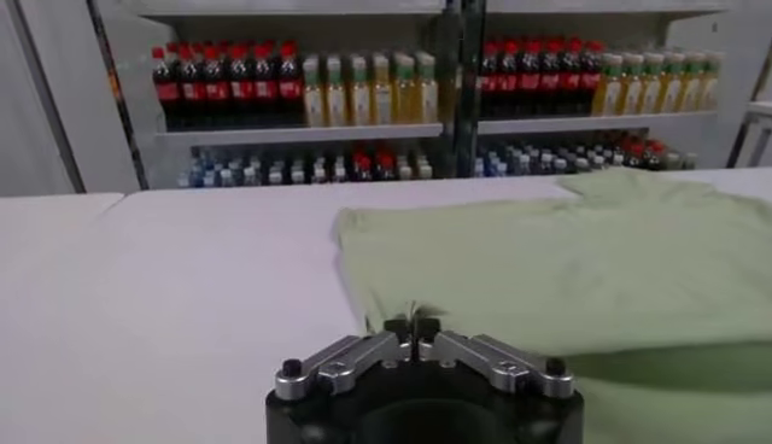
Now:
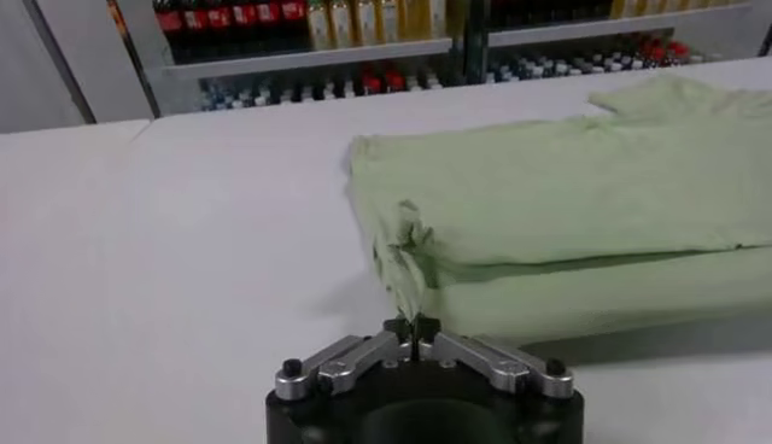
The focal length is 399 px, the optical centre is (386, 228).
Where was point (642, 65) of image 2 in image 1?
[623, 159]
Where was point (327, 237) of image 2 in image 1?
[299, 351]
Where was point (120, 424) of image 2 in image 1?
out of view
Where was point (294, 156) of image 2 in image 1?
[273, 245]
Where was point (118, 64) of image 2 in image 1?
[113, 126]
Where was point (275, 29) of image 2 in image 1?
[271, 105]
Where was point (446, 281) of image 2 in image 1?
hidden
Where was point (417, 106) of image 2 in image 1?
[408, 196]
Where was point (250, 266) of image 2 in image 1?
[202, 387]
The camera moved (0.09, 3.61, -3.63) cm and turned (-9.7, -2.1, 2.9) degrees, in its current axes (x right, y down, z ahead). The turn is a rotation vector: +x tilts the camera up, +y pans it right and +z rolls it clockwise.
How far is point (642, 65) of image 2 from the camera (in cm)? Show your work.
Match in image 1: (623, 159)
Lens distortion: small
With the camera's turn undone = (623, 159) rotated by (9.7, 2.1, -2.9) degrees = (650, 71)
Shift in x = 650 - 642 = 8 px, too small to triangulate
Depth: about 136.2 cm
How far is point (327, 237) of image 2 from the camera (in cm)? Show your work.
Match in image 1: (299, 351)
Lens distortion: small
With the camera's turn undone = (299, 351) rotated by (9.7, 2.1, -2.9) degrees = (322, 283)
Shift in y = 283 - 237 = 46 px
Pixels from centre = 283 - 228 = 55 px
Depth = (focal length * move down - pixels from centre * move ahead) / shift = (399 * 3.61 - 55 * (-3.63)) / 46 = (1440.39 - (-199.65)) / 46 = 1640.04 / 46 = 35.7 cm
